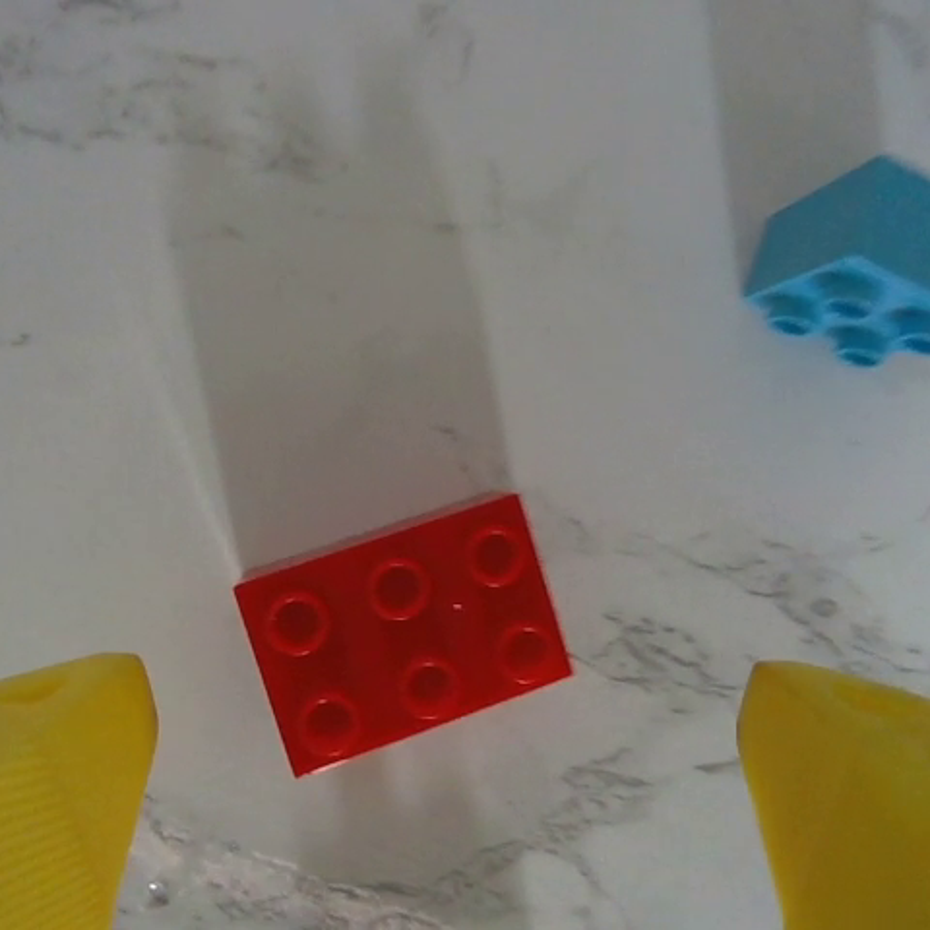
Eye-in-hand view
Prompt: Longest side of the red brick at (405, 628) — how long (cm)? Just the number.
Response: 4.6

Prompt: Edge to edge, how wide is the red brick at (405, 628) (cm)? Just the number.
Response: 3.1

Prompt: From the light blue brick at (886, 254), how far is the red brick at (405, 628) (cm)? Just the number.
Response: 9.8

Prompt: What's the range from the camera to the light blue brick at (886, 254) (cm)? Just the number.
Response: 12.2

